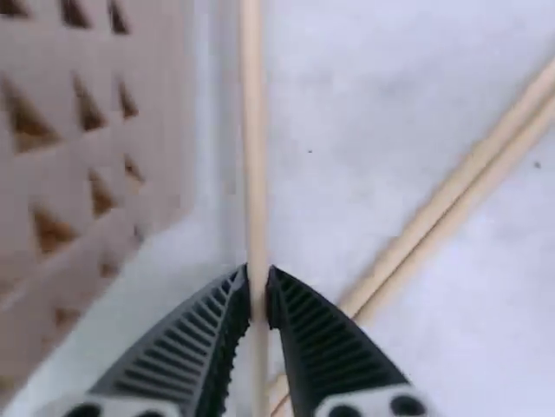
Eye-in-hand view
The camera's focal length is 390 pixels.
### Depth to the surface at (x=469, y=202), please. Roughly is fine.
0.11 metres

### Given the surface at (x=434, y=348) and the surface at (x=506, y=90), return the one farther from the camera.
The surface at (x=434, y=348)

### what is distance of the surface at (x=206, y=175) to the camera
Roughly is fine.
0.11 metres

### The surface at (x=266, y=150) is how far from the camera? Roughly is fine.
0.11 metres

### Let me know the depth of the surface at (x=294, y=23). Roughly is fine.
0.10 metres

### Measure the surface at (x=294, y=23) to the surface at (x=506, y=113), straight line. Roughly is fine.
0.06 metres

